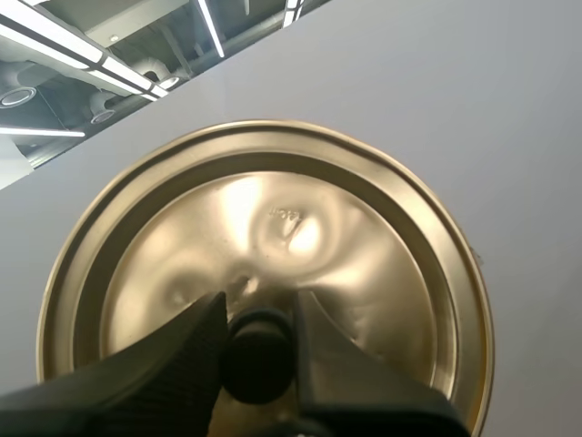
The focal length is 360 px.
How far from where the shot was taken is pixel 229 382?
11.3 cm

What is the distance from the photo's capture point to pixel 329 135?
0.448 ft

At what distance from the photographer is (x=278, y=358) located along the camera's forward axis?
0.369 feet

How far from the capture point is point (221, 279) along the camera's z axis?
0.14 m

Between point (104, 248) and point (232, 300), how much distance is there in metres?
0.05

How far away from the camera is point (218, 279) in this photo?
143mm

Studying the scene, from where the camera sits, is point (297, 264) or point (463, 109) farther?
point (463, 109)

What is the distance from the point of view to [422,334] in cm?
13.9

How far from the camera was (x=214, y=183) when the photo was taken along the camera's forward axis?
5.73 inches

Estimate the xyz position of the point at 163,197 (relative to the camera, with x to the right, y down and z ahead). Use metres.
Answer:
(-0.053, -0.007, 0.143)

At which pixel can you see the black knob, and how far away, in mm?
(257, 360), 113 mm

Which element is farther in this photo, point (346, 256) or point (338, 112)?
point (338, 112)

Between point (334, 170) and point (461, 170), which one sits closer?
point (334, 170)

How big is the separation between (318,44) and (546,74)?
227 mm

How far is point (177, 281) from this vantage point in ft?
0.47

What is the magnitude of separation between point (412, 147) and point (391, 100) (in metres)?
0.05

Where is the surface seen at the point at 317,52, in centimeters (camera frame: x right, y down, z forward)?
(2.3, -16.1, 35.3)
